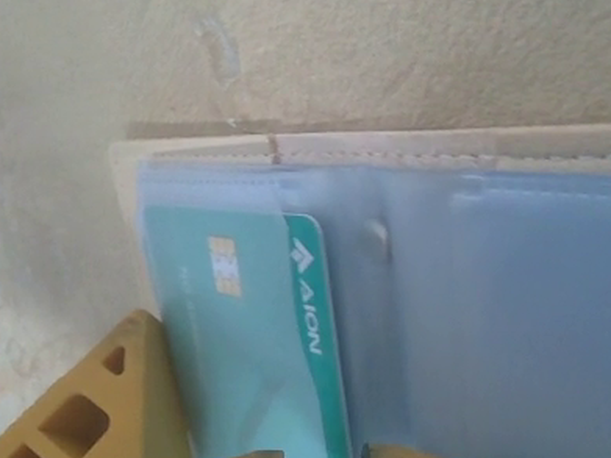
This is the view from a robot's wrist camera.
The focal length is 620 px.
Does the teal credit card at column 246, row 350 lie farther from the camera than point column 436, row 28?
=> Yep
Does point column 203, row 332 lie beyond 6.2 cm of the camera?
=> Yep
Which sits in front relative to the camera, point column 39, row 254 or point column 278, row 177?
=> Point column 278, row 177
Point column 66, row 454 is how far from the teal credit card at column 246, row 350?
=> 3.8 cm
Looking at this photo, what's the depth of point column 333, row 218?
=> 9.5 cm
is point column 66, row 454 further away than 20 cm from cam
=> Nope
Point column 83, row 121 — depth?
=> 16.7 cm
